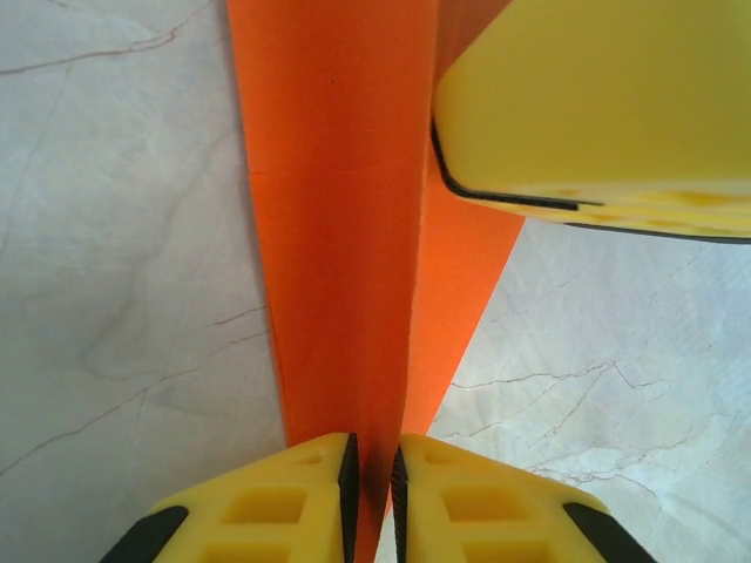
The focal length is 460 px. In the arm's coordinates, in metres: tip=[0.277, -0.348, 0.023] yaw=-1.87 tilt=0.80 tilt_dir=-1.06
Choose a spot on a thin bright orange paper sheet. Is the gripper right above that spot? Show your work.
Thin bright orange paper sheet: at (381, 266)
Where the gripper would land: (363, 453)
Gap right in the image ~ 0.003 m
Gap up in the image ~ 0.040 m
Image right, in the arm's axes = (cos(yaw), sin(yaw)) = (cos(-1.87), sin(-1.87)) = (-0.295, -0.956)
Image up, in the arm's axes = (-sin(yaw), cos(yaw)) = (0.956, -0.295)
Move = gap right * image right + gap up * image up = 0.003 * (-0.295, -0.956) + 0.040 * (0.956, -0.295) = (0.037, -0.015) m
Goal = tip + move = (0.277, -0.348) + (0.037, -0.015) = (0.314, -0.363) m
Length of the move = sqrt(0.037**2 + (-0.015)**2) = 0.040 m
Lined up (within 0.02 m)? 0.040 >= 0.02, so no
